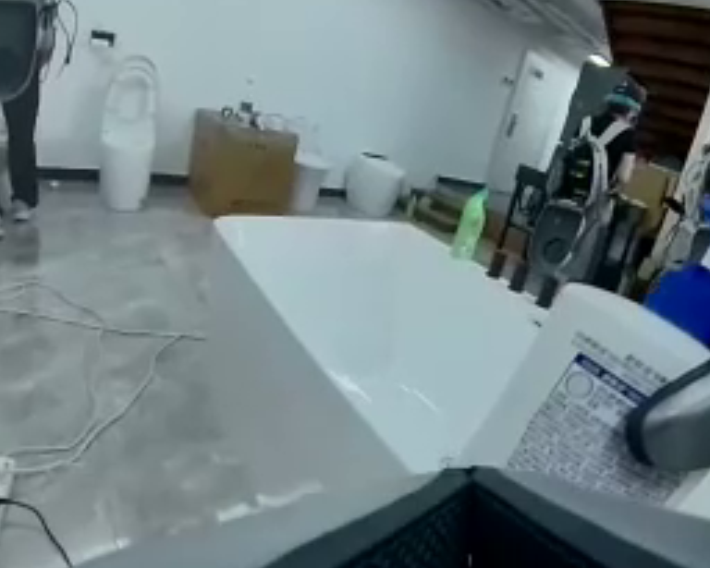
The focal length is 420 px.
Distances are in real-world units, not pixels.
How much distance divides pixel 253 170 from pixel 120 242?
105.8cm

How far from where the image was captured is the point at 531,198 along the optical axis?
349.3 centimetres

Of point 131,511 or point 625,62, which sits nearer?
point 131,511

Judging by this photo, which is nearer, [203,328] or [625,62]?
[203,328]

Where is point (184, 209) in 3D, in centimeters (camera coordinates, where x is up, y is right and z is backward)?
(52.7, -124.9, -307.3)

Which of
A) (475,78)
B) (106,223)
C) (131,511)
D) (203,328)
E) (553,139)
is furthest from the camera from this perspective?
(553,139)

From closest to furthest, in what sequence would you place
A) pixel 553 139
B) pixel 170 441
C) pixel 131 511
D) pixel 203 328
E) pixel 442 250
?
pixel 131 511 → pixel 170 441 → pixel 442 250 → pixel 203 328 → pixel 553 139

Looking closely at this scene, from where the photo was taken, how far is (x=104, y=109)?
281.9 centimetres

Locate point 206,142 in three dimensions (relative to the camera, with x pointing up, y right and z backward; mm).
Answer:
(1020, -1122, -3070)

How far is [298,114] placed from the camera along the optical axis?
12.401 ft

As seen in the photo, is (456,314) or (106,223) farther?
(106,223)

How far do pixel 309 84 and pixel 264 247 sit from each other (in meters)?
2.946

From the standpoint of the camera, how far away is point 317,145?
13.112 feet

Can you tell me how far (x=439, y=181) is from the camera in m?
4.989

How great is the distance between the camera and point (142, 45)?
2936mm

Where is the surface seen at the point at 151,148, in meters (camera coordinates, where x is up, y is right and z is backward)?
(0.885, -1.401, -2.768)

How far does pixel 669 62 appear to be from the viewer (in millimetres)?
3133

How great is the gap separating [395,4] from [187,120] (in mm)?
2246

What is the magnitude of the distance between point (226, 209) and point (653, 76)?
168.63 inches

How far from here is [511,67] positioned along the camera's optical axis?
473.2 centimetres

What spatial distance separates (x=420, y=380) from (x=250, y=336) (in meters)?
0.674

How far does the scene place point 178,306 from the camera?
1875 millimetres

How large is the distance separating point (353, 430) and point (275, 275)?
0.802m
